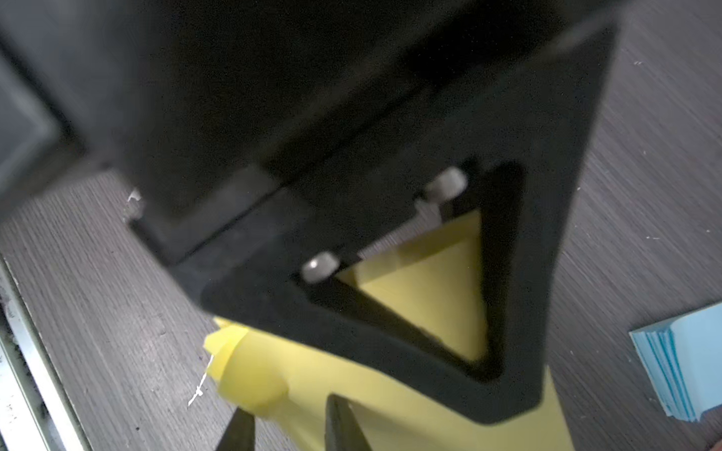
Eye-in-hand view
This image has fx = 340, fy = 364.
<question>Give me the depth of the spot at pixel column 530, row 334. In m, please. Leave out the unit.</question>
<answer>0.073</answer>
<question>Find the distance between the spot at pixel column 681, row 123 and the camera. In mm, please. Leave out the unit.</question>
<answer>314</answer>
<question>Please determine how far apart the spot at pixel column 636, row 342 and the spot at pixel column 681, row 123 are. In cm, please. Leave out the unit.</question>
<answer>16.9</answer>
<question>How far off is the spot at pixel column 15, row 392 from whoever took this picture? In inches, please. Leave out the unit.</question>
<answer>7.2</answer>
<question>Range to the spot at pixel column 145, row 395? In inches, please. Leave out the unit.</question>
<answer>7.9</answer>
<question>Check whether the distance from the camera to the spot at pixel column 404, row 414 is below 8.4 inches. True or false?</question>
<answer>True</answer>
